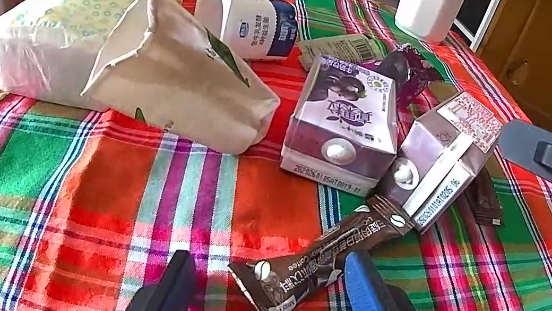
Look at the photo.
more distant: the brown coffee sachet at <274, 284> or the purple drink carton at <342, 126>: purple drink carton
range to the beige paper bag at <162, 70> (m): 0.14
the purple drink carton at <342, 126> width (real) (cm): 5
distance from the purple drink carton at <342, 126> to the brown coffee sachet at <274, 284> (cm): 7
